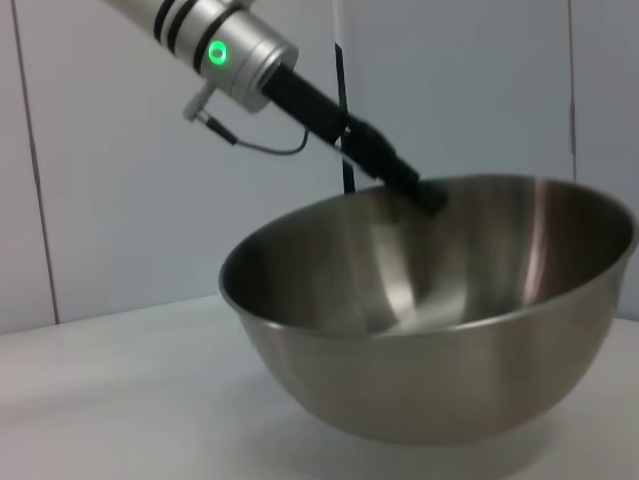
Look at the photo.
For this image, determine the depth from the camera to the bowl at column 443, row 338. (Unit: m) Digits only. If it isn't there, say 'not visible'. 0.288
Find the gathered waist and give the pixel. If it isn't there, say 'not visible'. not visible
